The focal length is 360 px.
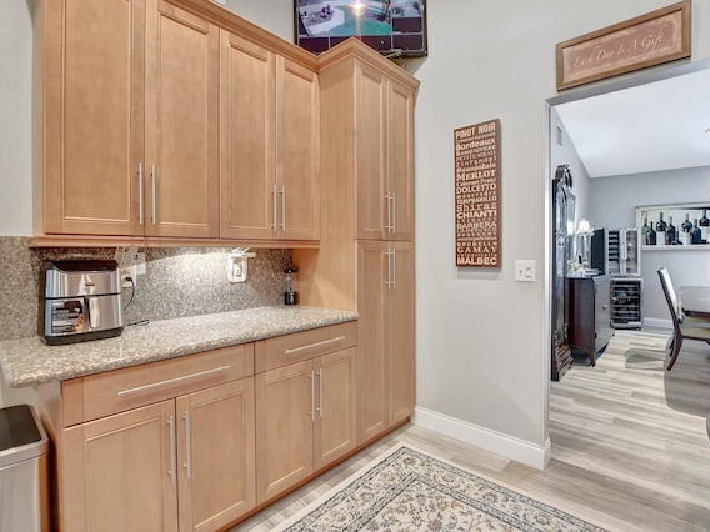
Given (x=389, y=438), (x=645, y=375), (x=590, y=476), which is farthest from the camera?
(x=645, y=375)

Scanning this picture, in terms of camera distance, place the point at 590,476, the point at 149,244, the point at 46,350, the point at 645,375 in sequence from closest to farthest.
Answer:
the point at 46,350, the point at 149,244, the point at 590,476, the point at 645,375

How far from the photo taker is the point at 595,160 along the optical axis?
589cm

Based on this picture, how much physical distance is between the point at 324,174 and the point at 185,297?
3.70 feet

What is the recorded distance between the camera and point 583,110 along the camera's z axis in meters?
3.92

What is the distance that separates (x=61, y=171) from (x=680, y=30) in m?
2.75

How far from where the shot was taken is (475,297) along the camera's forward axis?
238 centimetres

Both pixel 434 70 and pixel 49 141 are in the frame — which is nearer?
pixel 49 141

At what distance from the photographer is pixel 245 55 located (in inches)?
78.0

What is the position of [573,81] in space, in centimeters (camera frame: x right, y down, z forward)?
(119, -101, 193)

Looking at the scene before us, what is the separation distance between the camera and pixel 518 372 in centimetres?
220

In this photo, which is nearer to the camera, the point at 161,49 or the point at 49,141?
the point at 49,141

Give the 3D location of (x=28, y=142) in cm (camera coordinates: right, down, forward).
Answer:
(-146, -55, 165)

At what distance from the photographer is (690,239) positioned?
6041 mm

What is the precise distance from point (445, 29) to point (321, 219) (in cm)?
159

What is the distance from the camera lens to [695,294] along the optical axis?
4.08 m

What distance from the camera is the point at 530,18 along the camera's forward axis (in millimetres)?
2090

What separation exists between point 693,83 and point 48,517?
210 inches

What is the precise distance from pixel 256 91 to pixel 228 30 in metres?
0.31

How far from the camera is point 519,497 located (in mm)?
1857

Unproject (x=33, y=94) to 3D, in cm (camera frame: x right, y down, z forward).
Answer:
(-142, -76, 164)

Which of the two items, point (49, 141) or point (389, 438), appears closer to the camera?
point (49, 141)

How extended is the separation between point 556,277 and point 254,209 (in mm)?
2938
